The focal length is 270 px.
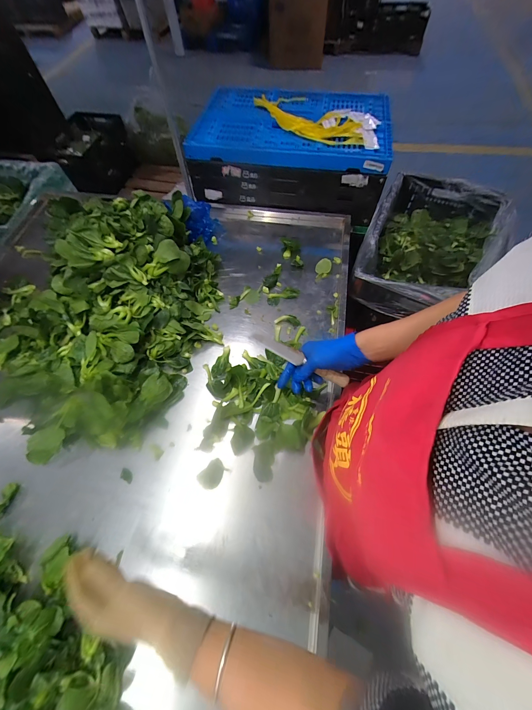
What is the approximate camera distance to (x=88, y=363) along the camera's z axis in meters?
0.573

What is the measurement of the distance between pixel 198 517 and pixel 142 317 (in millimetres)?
434

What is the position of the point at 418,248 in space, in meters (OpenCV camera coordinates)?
(0.473, -0.329, 0.841)

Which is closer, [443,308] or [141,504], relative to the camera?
[443,308]

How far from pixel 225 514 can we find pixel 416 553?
1.387 ft

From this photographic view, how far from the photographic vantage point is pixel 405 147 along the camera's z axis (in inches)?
76.44

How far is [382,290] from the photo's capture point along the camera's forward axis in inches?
29.95

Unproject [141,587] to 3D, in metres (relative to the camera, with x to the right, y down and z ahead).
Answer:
(-0.164, 0.305, 0.357)

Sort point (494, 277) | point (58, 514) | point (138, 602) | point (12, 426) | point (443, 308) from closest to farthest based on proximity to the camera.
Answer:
point (494, 277) < point (138, 602) < point (443, 308) < point (58, 514) < point (12, 426)

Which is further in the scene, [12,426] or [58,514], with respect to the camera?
[12,426]

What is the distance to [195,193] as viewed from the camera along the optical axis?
2.827 feet

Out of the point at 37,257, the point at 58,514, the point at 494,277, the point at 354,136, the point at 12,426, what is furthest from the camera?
the point at 37,257

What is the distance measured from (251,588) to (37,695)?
12.51 inches

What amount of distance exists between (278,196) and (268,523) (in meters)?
0.857

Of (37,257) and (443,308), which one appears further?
(37,257)

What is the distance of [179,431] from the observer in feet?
1.959

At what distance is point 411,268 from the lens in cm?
84.5

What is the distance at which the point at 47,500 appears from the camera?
53.1 cm

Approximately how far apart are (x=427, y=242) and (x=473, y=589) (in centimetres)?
92.7

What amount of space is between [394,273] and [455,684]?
2.959ft

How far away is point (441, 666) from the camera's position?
0.151m

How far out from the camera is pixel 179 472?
1.829ft

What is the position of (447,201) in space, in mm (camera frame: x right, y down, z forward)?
(646, -547, 967)
